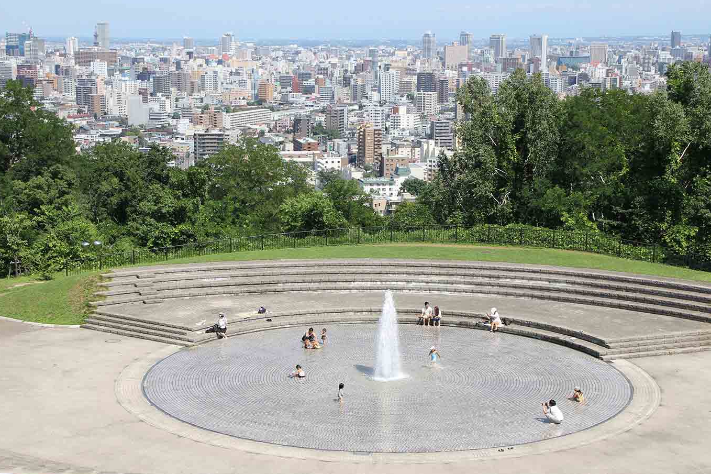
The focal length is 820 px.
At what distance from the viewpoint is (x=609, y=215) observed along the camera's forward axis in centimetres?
4799

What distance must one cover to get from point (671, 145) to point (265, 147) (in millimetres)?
30393

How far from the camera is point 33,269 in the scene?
1660 inches

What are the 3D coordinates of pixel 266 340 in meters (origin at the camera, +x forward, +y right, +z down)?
(31.26, -3.41, 3.94)

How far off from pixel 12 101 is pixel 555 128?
1553 inches

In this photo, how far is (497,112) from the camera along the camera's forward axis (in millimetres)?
48785

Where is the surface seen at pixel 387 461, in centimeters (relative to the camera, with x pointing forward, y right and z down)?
(2047, 80, 560)

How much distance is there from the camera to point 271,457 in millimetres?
20808

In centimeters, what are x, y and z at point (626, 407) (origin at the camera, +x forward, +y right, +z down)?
(2428, 804, 504)

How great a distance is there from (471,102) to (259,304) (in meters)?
21.8

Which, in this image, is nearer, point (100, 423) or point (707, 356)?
point (100, 423)

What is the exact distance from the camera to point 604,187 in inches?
1887

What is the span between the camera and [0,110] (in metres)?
60.0

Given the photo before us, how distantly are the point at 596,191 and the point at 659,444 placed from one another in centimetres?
2812

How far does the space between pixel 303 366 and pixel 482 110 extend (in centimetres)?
2603

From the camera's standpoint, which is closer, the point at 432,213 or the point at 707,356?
the point at 707,356

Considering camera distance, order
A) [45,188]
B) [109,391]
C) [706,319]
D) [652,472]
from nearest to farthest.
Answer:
1. [652,472]
2. [109,391]
3. [706,319]
4. [45,188]

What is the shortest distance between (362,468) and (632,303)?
1797cm

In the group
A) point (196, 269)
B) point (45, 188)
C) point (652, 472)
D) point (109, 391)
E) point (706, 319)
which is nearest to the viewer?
point (652, 472)

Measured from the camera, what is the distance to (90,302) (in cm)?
3441

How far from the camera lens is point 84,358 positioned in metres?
28.7

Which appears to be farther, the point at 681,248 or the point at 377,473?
the point at 681,248

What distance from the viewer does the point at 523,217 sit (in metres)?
48.3
